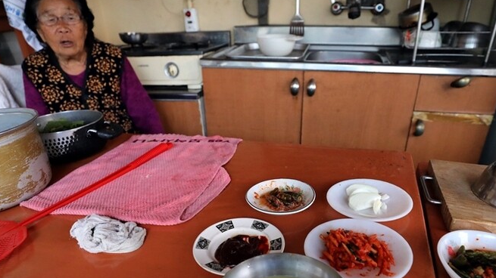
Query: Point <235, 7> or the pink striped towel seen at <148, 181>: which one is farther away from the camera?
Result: Point <235, 7>.
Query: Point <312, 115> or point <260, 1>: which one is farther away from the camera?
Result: Point <260, 1>.
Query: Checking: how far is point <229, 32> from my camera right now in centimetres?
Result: 189 cm.
